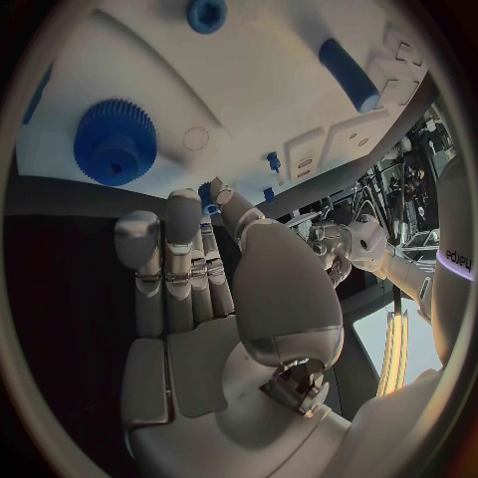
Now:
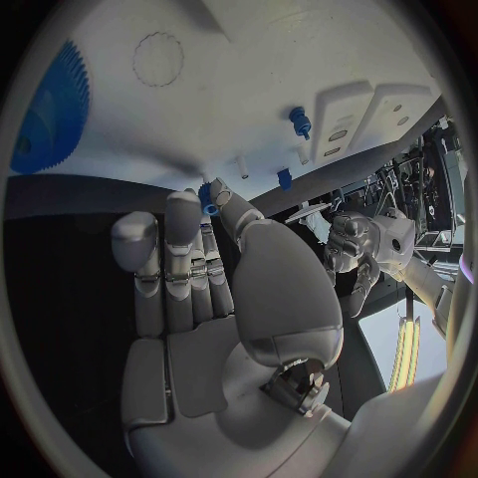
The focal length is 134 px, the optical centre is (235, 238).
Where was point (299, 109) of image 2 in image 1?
[273, 153]
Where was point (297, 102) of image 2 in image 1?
[271, 150]
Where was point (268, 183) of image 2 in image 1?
[256, 198]
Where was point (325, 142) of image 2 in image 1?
[295, 169]
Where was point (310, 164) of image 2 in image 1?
[287, 184]
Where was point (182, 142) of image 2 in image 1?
[200, 177]
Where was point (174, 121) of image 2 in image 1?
[198, 166]
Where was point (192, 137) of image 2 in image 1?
[207, 174]
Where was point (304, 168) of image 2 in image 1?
[282, 187]
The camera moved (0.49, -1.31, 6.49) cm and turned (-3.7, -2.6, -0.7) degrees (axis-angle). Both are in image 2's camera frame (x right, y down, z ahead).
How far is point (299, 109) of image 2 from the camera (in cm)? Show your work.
Same point in image 1: (273, 153)
Lens distortion: too large to triangulate
Depth by eye ≈ 8.0 cm
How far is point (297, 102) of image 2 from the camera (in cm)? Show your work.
Same point in image 1: (271, 150)
Lens distortion: too large to triangulate
Depth by eye ≈ 7.4 cm
